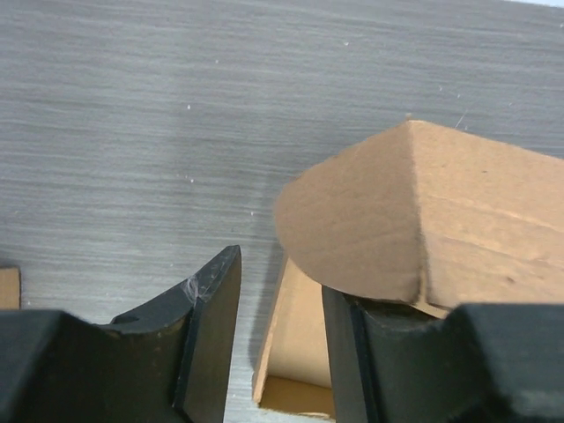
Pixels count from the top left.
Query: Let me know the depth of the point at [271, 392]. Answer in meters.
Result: 0.307 meters.
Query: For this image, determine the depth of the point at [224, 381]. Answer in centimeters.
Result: 11.2 centimeters.
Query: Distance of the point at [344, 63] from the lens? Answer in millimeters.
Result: 352 millimeters.
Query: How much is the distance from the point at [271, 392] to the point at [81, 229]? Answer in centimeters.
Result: 23.2 centimeters.
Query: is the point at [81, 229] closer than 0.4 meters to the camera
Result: Yes.
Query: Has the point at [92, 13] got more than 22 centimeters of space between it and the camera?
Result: Yes.
